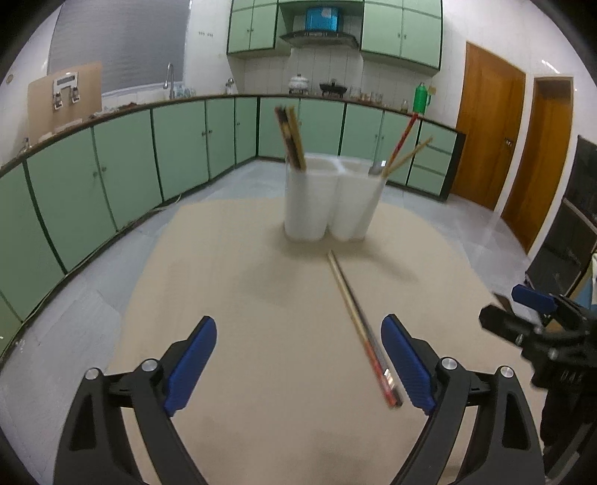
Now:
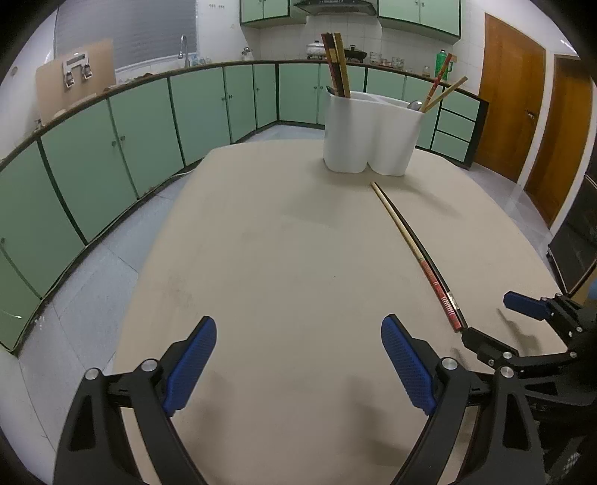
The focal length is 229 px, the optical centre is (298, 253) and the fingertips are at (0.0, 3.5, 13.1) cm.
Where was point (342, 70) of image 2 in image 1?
[297, 143]
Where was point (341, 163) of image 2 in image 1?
[300, 232]
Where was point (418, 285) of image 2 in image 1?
[362, 363]
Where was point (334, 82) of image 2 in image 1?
[290, 156]
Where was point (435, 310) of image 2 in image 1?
[375, 387]
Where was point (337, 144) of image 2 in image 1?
[295, 214]
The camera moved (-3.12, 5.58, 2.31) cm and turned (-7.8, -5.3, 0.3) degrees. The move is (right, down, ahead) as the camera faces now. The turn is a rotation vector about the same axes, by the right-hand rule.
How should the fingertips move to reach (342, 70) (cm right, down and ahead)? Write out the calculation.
In image 1: (297, 143)
Lens distortion: too large to triangulate
Depth by eye: about 19.8 cm
Right of the camera: about 5.1 cm
Down from the camera: about -21.3 cm
From the fingertips = (right, down, depth) - fingertips = (5.1, -21.3, 19.8) - (0.0, 3.5, 13.1) = (5.1, -24.8, 6.7) cm
If I closed now, would that point be between the fingertips? no
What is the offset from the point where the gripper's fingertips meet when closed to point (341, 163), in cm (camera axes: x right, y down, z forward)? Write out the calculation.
In image 1: (300, 232)
Lens distortion: too large to triangulate
Depth by eye: about 32.5 cm
Right of the camera: about 6.5 cm
Down from the camera: about -13.7 cm
From the fingertips = (right, down, depth) - fingertips = (6.5, -13.7, 32.5) - (0.0, 3.5, 13.1) = (6.5, -17.2, 19.4) cm
If I closed now, would that point be between the fingertips? no
